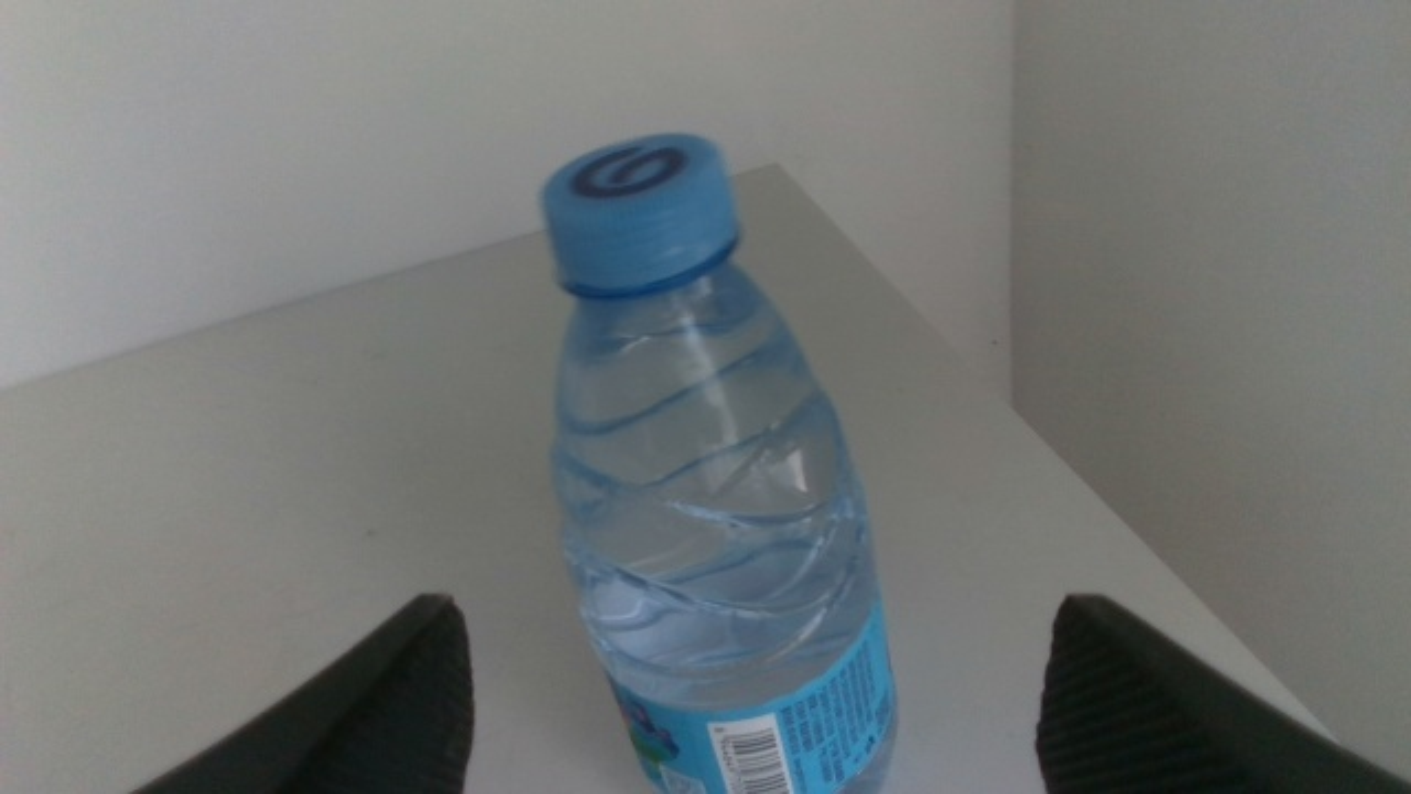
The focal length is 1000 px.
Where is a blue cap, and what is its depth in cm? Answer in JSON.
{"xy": [640, 206], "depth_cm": 15.3}
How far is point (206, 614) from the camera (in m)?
0.348
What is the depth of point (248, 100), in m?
0.487
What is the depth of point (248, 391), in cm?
47.4
